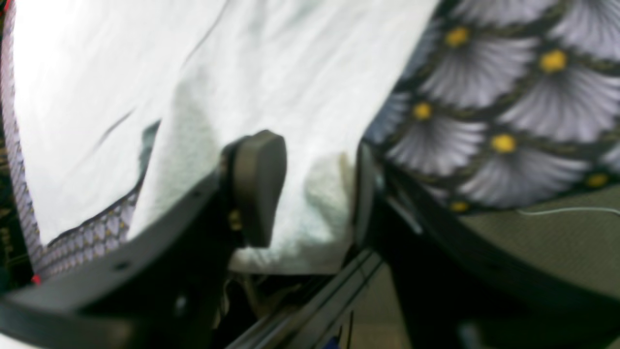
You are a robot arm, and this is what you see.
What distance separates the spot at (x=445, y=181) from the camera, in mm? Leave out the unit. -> 104
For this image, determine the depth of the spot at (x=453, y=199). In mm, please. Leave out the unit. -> 103
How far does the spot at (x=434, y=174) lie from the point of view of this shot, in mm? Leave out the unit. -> 106
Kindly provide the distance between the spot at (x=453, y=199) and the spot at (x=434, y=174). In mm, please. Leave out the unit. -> 12
